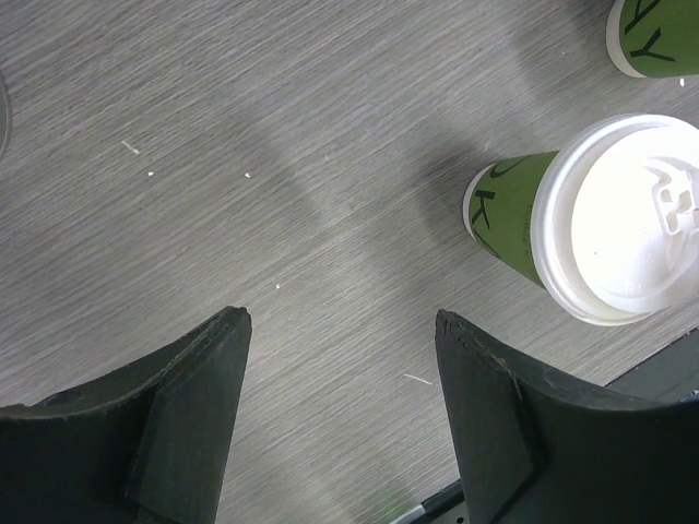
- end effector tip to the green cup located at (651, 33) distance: 9.9 inches
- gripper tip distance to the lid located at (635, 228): 5.1 inches
